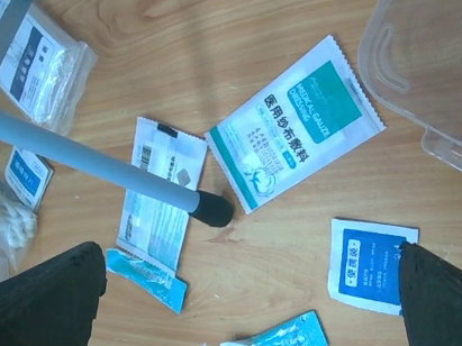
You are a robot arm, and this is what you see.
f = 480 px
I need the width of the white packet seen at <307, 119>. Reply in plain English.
Somewhere near 5.7 cm.
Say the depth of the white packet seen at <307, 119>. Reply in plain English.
Looks like 27.6 cm.
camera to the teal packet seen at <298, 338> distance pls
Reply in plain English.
The teal packet seen at <298, 338> sits about 30.0 cm away.
